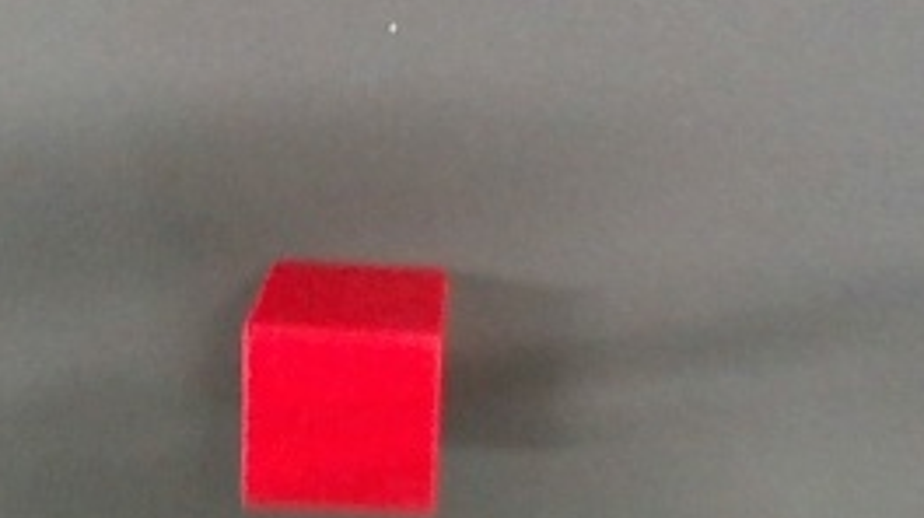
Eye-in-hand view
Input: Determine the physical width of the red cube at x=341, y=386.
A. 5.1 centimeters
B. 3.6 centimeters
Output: B
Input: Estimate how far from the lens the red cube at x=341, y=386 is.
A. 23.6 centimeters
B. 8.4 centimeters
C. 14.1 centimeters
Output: A
